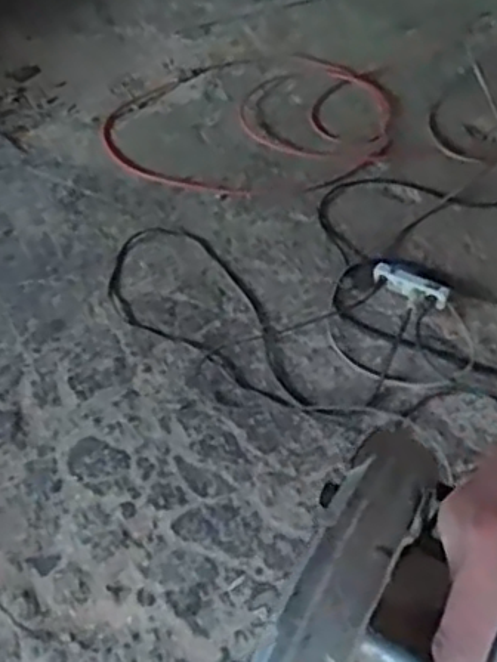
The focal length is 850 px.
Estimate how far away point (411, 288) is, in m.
1.532
